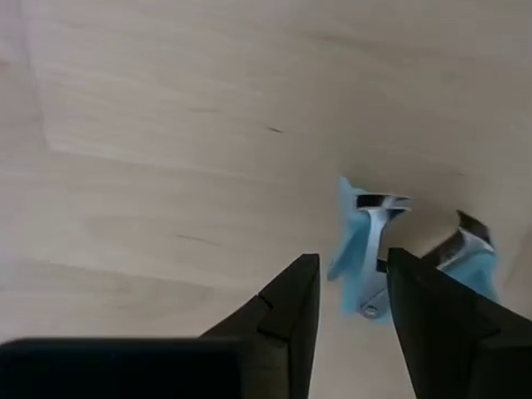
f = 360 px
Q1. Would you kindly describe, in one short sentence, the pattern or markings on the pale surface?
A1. It has a faint streaky grain with a few small dark marks.

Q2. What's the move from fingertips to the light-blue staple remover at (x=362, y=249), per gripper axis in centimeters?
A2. Right by 0.3 centimetres; up by 0.5 centimetres; forward by 0.0 centimetres

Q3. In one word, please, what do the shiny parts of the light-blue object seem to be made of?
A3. Metal

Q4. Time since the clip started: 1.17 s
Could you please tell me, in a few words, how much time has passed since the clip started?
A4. 1.17 seconds

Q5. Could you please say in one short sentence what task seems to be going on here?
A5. The gripper seems to be picking up, or about to pick up, the light-blue object.

